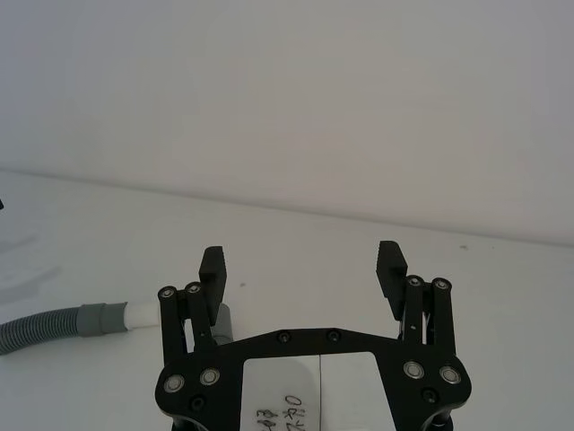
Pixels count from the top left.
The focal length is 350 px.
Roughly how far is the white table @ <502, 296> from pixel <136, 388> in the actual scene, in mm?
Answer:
About 349 mm
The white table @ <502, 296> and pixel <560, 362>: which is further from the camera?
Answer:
The white table @ <502, 296>
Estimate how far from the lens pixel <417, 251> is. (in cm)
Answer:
About 43.0 cm
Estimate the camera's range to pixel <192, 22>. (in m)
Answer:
About 0.412 m
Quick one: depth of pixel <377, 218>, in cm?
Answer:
About 48.4 cm
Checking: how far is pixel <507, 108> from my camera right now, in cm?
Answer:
About 37.1 cm
